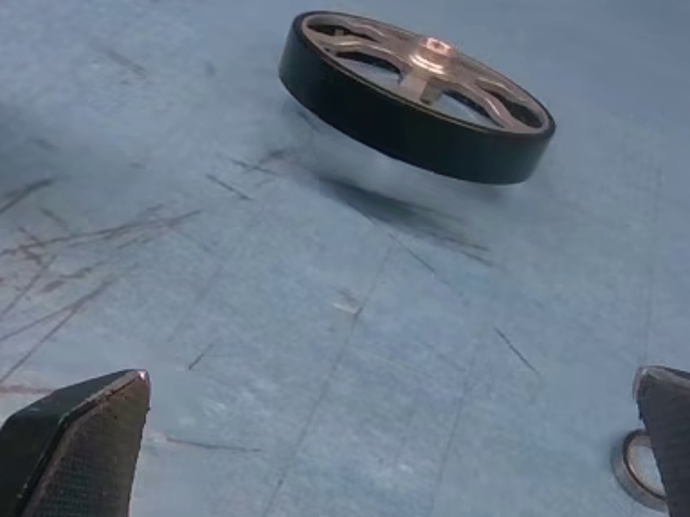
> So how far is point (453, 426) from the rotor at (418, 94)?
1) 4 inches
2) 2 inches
1
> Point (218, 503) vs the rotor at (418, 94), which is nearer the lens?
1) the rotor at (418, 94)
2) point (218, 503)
2
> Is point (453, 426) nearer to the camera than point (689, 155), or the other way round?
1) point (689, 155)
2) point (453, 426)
2
